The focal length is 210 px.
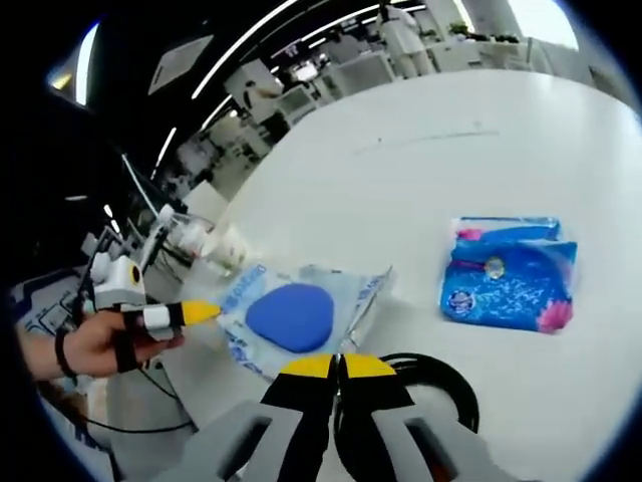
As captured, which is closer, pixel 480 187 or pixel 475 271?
pixel 475 271

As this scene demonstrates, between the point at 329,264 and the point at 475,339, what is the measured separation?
0.181m

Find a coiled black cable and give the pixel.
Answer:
[465,396]

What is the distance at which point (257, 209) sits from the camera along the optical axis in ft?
1.556

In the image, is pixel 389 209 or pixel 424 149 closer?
pixel 389 209

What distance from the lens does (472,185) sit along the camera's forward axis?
210mm

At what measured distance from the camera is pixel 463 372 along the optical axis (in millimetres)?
120

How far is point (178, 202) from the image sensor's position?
23.21 inches

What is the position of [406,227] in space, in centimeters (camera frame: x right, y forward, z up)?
(8.4, 22.9, 2.7)

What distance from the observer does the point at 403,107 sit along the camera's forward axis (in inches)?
17.23

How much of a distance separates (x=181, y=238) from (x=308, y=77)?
11.380ft

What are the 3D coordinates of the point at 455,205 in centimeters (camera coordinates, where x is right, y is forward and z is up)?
(14.0, 20.9, 5.2)

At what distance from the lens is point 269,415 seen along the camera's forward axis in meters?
0.052

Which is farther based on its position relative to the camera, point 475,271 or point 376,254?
point 376,254

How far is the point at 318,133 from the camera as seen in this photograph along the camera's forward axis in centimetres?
61.1

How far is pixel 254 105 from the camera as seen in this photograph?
96.28 inches

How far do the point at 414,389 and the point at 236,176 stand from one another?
4.563 m

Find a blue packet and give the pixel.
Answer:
(507, 285)

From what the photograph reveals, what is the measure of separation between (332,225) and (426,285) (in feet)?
0.525
